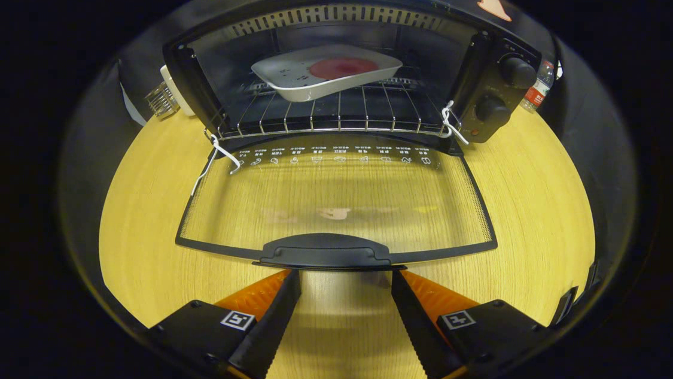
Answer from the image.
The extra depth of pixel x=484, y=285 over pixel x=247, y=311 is 3.8 centimeters.
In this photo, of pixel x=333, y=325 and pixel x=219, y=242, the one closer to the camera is pixel x=333, y=325.
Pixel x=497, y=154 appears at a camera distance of 20.2 centimeters.
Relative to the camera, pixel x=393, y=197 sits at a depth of 17.3 centimeters.
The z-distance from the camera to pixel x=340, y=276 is 13.9 centimeters.
